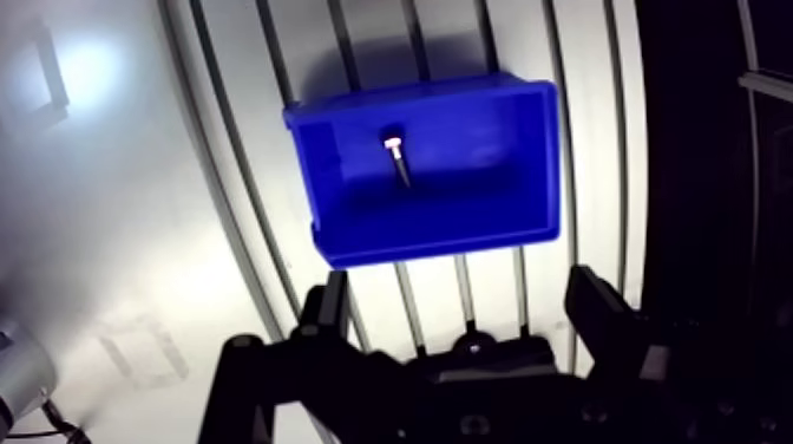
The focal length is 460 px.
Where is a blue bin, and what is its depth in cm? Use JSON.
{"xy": [477, 124], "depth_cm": 32.1}
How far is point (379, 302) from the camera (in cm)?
39.4
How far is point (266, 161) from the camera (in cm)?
34.0
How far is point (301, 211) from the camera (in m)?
0.358
